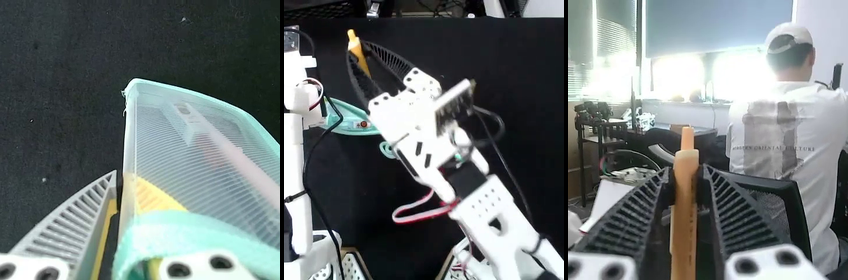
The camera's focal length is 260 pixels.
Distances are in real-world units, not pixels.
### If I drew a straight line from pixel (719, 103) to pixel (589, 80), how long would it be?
1.40 meters.

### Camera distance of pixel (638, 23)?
3.04 meters.

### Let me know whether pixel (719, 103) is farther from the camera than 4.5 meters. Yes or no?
No.

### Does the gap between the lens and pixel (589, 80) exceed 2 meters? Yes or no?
Yes.

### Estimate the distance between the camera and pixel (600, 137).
2.10 meters.

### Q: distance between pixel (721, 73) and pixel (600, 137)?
1.26 meters.

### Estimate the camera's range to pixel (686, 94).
2.79 meters.

